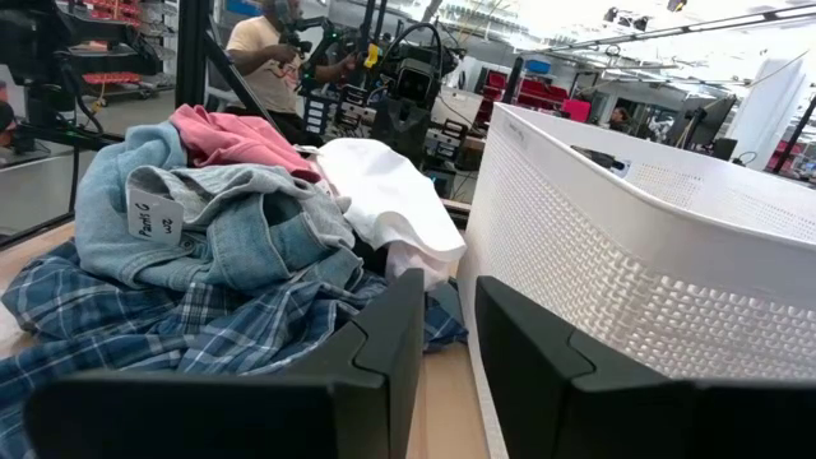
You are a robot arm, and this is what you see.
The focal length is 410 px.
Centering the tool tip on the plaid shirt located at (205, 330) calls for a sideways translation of 13.4 centimeters left.
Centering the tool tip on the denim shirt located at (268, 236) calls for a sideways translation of 10.3 centimeters left.
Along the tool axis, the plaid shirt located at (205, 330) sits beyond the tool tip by 11.6 centimeters.
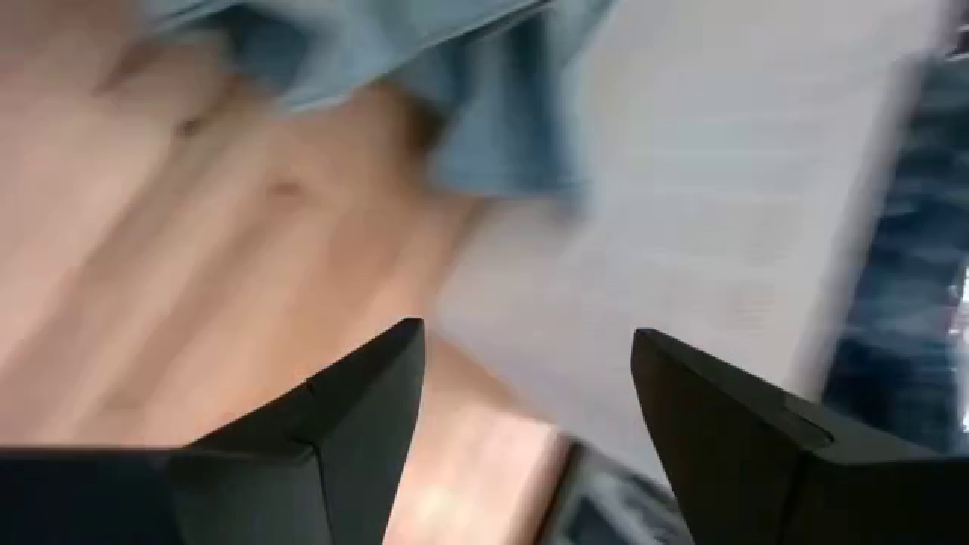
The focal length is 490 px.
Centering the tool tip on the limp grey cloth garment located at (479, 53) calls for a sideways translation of 1.4 centimeters left.
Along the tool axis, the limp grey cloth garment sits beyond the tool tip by 19.4 centimeters.
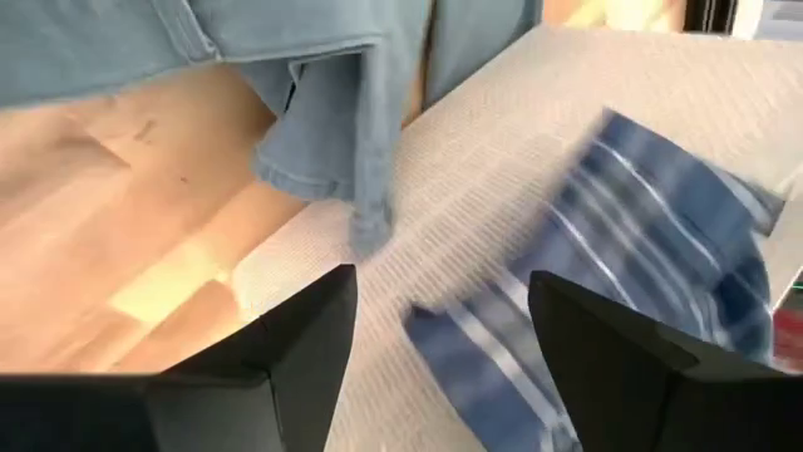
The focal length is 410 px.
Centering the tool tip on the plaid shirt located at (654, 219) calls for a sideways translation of 9.7 centimeters right.
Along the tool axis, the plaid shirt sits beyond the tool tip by 6.7 centimeters.
